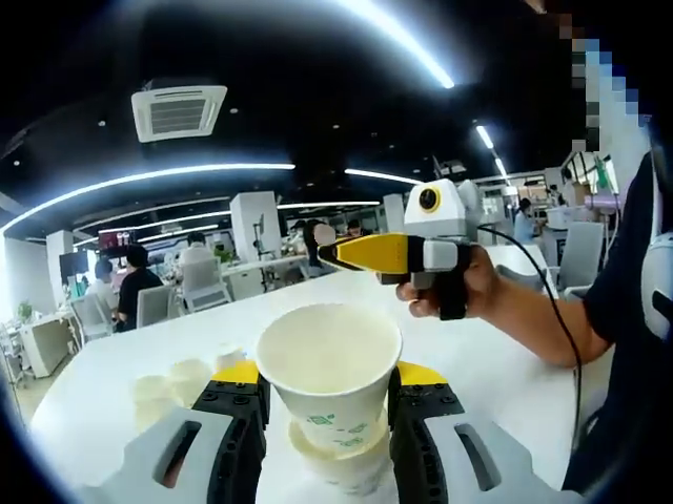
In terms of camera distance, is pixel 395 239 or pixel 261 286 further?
pixel 261 286

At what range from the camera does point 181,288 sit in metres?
1.964

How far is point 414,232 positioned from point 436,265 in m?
0.086

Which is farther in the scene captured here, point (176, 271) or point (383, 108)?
point (383, 108)

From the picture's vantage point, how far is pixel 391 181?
522.3cm

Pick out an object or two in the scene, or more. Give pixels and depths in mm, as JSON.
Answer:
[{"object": "ceiling air vent", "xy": [179, 111], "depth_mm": 1468}, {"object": "white table", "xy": [494, 363], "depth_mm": 259}]

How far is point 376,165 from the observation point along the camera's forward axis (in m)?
4.643

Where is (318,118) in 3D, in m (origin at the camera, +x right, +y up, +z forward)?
(-0.205, 1.998, 2.595)

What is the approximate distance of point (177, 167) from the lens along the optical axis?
9.123 feet

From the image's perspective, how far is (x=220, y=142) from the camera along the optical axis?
2.589 m

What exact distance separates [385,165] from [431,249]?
5215 millimetres

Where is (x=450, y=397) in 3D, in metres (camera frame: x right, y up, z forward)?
(0.046, -0.053, 0.067)

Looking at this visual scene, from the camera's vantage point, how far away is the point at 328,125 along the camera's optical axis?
282.2 centimetres

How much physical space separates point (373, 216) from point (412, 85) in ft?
11.454

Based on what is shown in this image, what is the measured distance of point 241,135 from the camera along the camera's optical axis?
8.547 feet

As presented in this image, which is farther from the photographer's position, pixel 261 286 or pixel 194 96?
pixel 261 286

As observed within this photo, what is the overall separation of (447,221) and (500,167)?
6.134 m

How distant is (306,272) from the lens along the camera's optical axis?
3.437 meters
